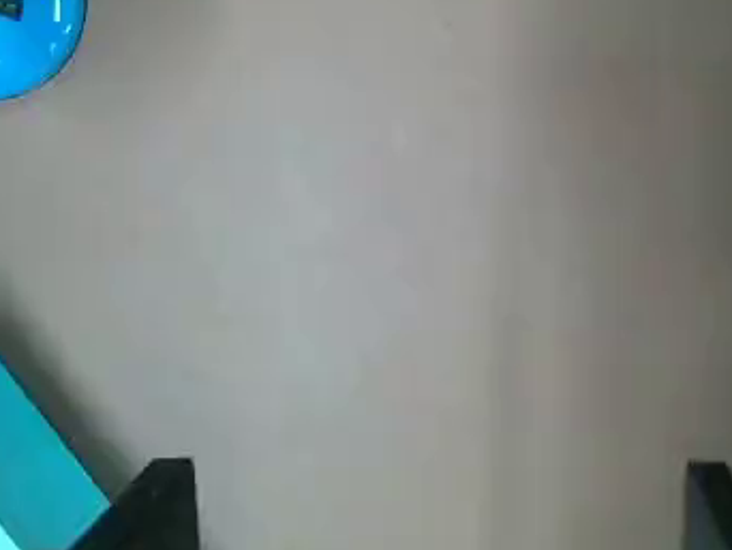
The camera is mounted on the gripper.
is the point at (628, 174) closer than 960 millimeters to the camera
Yep

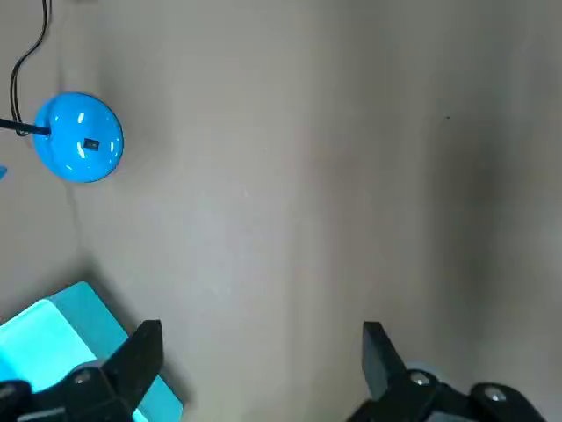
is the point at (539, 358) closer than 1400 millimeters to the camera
Yep

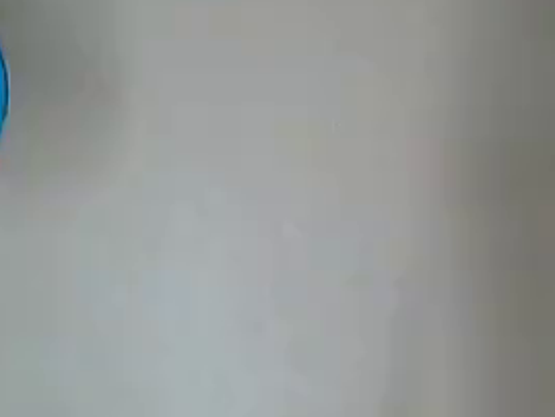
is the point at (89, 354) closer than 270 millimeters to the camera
Nope

